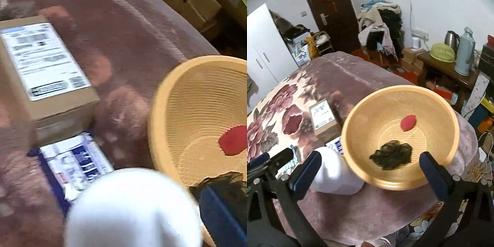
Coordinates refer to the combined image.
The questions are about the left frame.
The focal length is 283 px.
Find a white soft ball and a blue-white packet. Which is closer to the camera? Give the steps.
White soft ball: at (133, 233), depth ≈ 17.5 cm
Blue-white packet: at (75, 164), depth ≈ 33.0 cm
Comparison: 17.5 < 33.0
Closer: white soft ball
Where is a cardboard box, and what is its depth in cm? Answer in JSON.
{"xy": [41, 70], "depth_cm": 33.6}
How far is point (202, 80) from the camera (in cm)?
35.9
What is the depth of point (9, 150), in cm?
34.4
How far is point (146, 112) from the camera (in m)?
0.410
